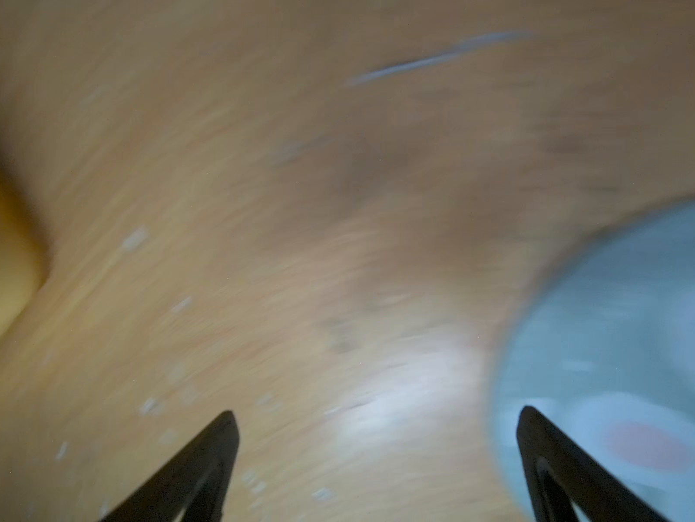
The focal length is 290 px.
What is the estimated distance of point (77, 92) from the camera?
0.168 meters

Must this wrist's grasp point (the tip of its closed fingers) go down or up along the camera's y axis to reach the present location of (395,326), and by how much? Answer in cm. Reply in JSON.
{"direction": "up", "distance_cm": 2.1}

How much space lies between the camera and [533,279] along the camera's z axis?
11.8 centimetres

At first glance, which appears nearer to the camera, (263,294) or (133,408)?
(263,294)

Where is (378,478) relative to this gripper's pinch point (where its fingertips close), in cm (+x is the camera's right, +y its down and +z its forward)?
(1.1, 6.5, 7.0)

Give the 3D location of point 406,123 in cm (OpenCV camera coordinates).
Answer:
(2.5, -5.3, 11.9)

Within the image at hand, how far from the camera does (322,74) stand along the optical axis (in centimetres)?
12.5

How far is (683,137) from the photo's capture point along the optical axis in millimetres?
92

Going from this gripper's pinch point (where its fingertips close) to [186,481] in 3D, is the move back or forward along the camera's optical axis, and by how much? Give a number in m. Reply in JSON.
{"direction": "back", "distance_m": 0.018}

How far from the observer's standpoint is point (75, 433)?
244 millimetres

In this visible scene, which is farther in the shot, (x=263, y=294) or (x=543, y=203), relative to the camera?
(x=263, y=294)

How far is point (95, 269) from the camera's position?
0.195 metres

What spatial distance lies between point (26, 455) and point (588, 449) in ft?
1.378

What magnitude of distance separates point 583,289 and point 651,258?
2.4 cm

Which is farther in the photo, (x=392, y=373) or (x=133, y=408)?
(x=133, y=408)

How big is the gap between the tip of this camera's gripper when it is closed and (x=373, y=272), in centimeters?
6.3

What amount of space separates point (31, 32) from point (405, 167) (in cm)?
21.4

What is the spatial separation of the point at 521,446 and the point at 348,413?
9.0 cm

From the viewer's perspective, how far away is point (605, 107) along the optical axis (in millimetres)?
98

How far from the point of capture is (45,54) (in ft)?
0.553

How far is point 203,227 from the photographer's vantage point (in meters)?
0.163

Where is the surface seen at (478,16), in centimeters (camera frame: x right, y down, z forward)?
(4.8, -8.3, 10.3)

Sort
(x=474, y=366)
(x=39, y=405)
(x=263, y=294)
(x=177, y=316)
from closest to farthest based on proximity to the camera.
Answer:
(x=474, y=366) < (x=263, y=294) < (x=177, y=316) < (x=39, y=405)

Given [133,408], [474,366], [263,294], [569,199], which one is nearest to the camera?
[569,199]

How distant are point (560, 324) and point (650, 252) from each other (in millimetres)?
40

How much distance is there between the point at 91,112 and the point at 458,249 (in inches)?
8.07

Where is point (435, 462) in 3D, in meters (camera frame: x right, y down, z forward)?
(0.047, 0.099, 0.152)
